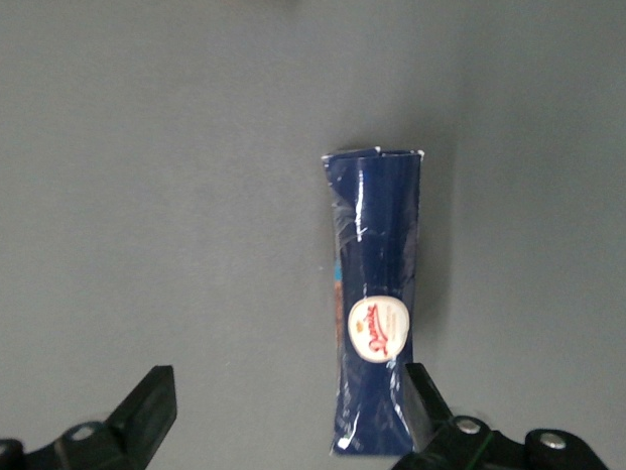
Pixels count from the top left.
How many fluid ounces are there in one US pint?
There are 16 US fluid ounces in one US pint.
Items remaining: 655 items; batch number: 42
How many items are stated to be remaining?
There are 655 items remaining.
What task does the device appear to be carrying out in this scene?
The gripper appears to be reaching to pick up a dark blue package from a grey surface.
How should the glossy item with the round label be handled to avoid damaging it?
It should be held gently by its sides, with only enough force to keep it from slipping, so that its wrapping is not crushed or torn.
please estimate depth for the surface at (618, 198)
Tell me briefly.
Roughly 0.270 meters from the viewpoint.
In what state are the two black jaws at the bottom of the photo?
Open and spread apart
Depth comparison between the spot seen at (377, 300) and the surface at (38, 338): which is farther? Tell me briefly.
That's the surface at (38, 338).
